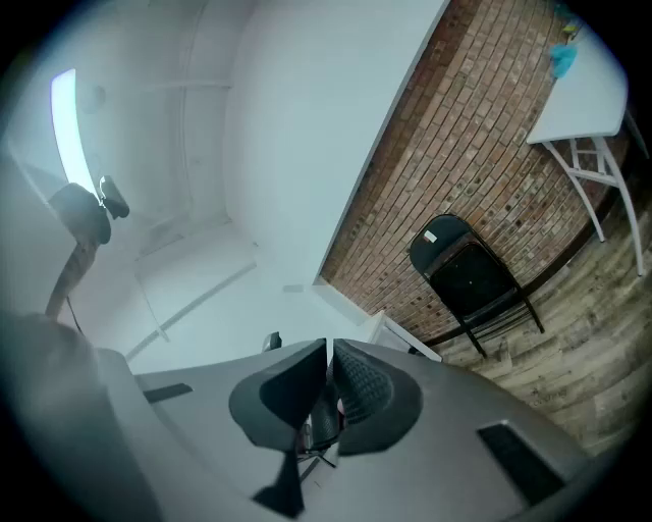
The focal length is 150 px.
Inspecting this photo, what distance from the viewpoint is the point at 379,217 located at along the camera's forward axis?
1.004 metres

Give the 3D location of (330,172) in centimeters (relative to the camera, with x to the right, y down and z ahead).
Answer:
(0.9, -56.9, 88.4)

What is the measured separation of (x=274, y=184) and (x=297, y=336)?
1367 mm

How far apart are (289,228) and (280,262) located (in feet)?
1.771

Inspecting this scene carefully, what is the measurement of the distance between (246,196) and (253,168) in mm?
373

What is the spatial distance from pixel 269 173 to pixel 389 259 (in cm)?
122.1

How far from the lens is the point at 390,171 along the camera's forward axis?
0.810 m

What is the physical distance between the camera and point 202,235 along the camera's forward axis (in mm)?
1661

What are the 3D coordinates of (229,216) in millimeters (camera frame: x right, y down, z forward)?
(-1478, -694, 2001)

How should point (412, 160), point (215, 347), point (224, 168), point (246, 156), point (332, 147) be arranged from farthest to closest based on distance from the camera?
point (224, 168) > point (246, 156) > point (215, 347) > point (332, 147) > point (412, 160)

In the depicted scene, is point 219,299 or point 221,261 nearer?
point 219,299

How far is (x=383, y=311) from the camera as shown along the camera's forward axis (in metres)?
1.144

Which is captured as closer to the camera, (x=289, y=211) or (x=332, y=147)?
(x=332, y=147)

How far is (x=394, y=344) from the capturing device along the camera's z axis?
143.9 cm

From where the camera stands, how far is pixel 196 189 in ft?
4.471

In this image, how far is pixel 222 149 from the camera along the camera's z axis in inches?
51.54

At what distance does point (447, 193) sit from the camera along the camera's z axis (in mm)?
685
